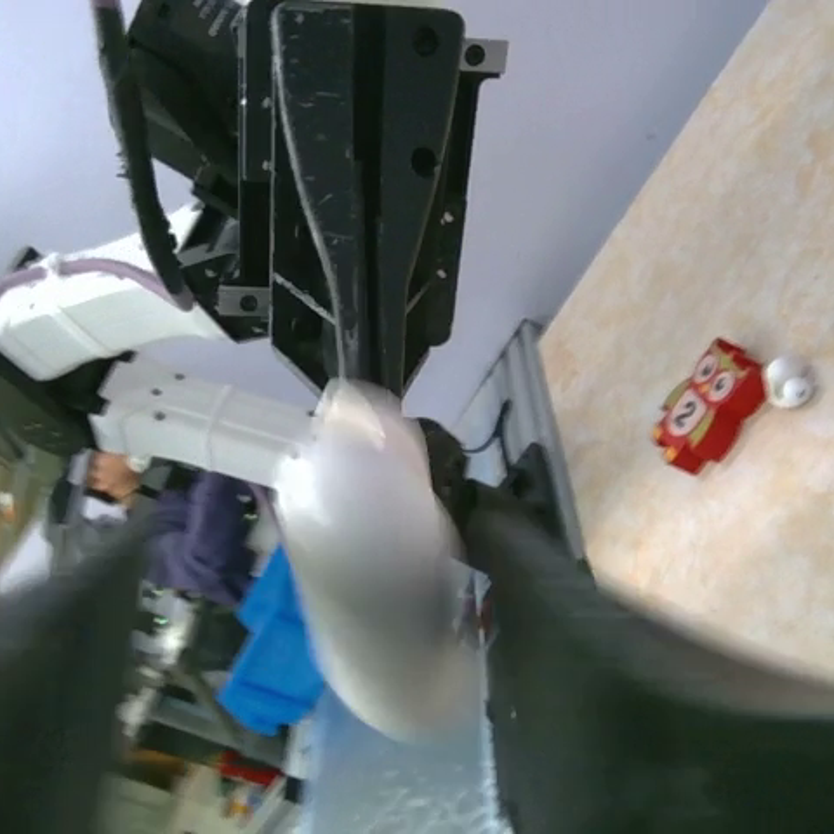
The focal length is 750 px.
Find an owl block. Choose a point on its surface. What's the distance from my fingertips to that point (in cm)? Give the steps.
Where the fingertips would meet: pixel (317, 526), depth ≈ 14.9 cm
Owl block: pixel (718, 398), depth ≈ 40.5 cm
Forward = object depth − fingertip depth = 40.5 − 14.9 = 25.6 cm
Right of the fingertips ≈ 21.0 cm
Down from the fingertips ≈ -3.3 cm
Distance = √(forward² + right² + down²) = √(25.6² + 21.0² + (-3.3)²) = 33.3 cm
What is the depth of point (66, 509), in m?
0.80
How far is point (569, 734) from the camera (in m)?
0.07
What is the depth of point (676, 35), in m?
0.63
